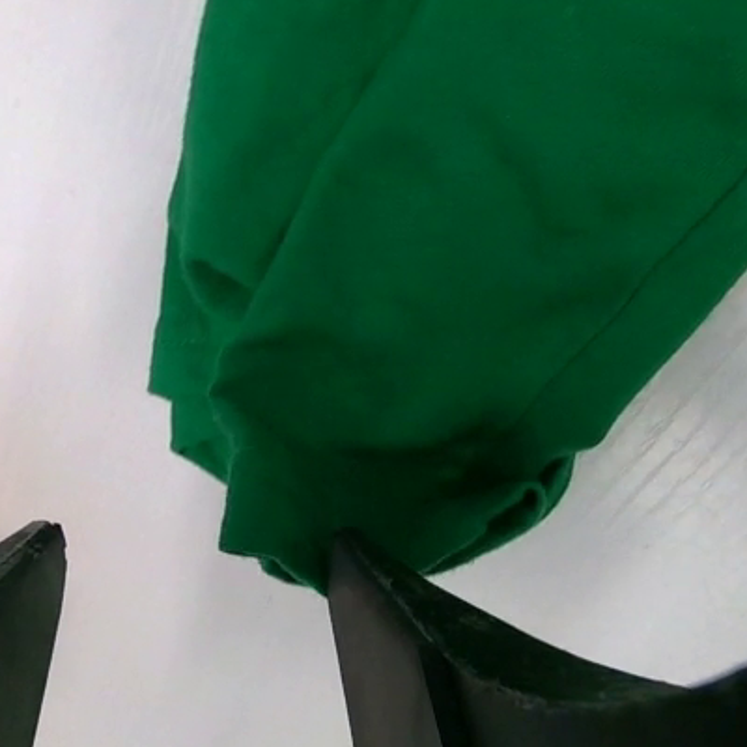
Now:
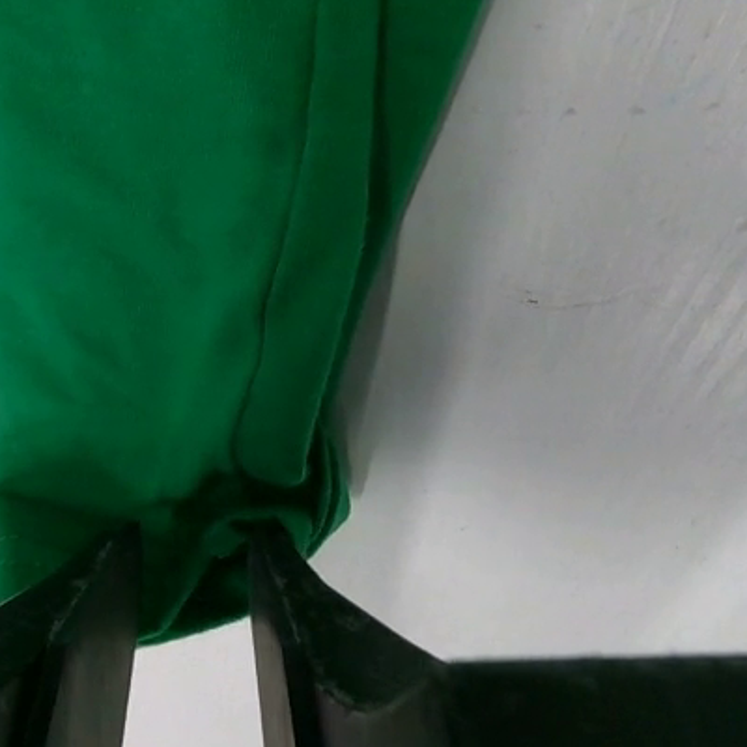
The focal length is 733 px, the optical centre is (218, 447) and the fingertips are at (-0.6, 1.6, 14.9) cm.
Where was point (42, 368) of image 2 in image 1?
[338, 290]
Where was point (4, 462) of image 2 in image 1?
[242, 361]
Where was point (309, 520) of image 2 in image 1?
[536, 509]
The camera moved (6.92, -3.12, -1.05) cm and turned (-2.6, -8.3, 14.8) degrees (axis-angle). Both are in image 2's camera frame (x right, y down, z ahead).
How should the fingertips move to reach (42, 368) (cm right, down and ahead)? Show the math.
In image 1: (338, 290)
Lens distortion: small
Corrected for the turn = (338, 290) rotated by (2.6, 8.3, -14.8) degrees = (400, 209)
Shift in x = 400 - 42 = 358 px
Pixels from centre = 400 - 218 = 182 px
Depth = (focal length · move right - pixels from centre · move ahead) / shift = (733 · 6.92 - 182 · (-1.05)) / 358 = (5072.36 - (-191.1)) / 358 = 5263.46 / 358 = 14.7 cm
Right of the camera = (x - centre x) · depth / focal length = (42 - 218) · 14.7 / 733 = -3.5 cm
Down from the camera = (y - centre y) · depth / focal length = (368 - 447) · 14.7 / 733 = -1.6 cm
From the fingertips = (right, down, depth) - fingertips = (-3.5, -1.6, 14.7) - (-0.6, 1.6, 14.9) = (-2.9, -3.2, -0.2) cm
Is that point where the fingertips would close? no
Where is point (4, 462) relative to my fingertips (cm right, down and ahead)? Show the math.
In image 1: (242, 361)
Lens distortion: small
Corrected for the turn = (242, 361) rotated by (2.6, 8.3, -14.8) degrees = (321, 309)
Shift in x = 321 - 4 = 317 px
Pixels from centre = 321 - 218 = 103 px
Depth = (focal length · move right - pixels from centre · move ahead) / shift = (733 · 6.92 - 103 · (-1.05)) / 317 = (5072.36 - (-108.15)) / 317 = 5180.51 / 317 = 16.3 cm
Right of the camera = (x - centre x) · depth / focal length = (4 - 218) · 16.3 / 733 = -4.8 cm
Down from the camera = (y - centre y) · depth / focal length = (462 - 447) · 16.3 / 733 = 0.3 cm
From the fingertips = (right, down, depth) - fingertips = (-4.8, 0.3, 16.3) - (-0.6, 1.6, 14.9) = (-4.2, -1.3, 1.4) cm
Is that point where the fingertips would close? no
